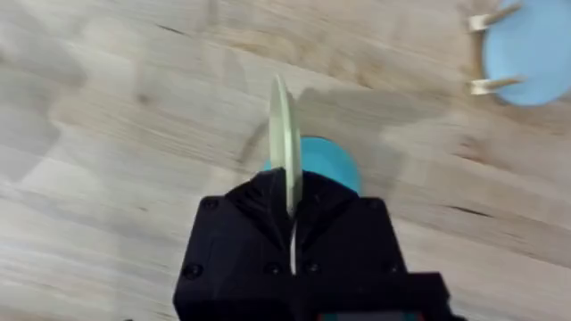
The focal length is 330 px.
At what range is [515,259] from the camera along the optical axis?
396 millimetres

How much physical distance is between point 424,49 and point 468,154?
132mm

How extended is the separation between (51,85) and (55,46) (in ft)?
0.143

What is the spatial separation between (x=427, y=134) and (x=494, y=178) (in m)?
0.097

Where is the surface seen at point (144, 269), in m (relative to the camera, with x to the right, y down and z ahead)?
(-0.176, 0.139, 0.398)

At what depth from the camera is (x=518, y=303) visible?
40.3 cm

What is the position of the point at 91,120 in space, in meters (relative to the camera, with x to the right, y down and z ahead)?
(-0.229, -0.041, 0.377)

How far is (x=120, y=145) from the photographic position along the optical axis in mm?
381

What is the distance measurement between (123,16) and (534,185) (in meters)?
0.511

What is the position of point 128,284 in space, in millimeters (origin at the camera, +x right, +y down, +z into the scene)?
(-197, 159, 400)

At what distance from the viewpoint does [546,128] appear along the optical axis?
14.72 inches

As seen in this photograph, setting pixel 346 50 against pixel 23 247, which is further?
pixel 23 247

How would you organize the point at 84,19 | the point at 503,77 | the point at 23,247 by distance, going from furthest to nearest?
1. the point at 23,247
2. the point at 84,19
3. the point at 503,77

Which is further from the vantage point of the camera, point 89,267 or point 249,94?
point 89,267

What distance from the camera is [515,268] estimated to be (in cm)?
39.7

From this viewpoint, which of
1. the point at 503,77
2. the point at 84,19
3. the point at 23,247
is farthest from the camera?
the point at 23,247

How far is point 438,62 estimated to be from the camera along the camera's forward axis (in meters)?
0.365

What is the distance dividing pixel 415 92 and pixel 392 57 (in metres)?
0.047

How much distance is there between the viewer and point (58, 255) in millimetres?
396

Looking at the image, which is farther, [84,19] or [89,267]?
[89,267]

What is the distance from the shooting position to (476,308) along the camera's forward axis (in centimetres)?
40.4

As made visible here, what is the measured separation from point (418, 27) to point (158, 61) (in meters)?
0.294

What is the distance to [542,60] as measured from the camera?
0.962 ft
